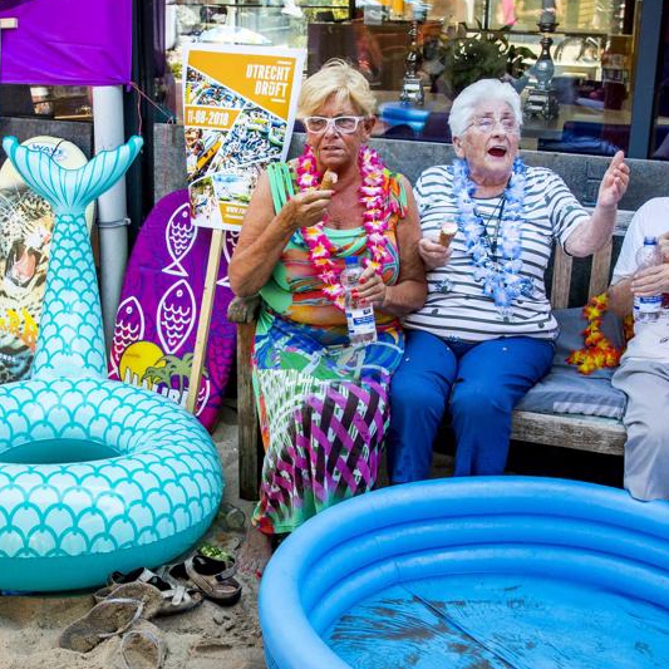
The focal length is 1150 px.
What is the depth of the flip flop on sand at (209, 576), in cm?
357.2
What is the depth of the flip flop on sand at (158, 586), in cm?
348.4
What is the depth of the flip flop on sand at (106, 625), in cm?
336.5
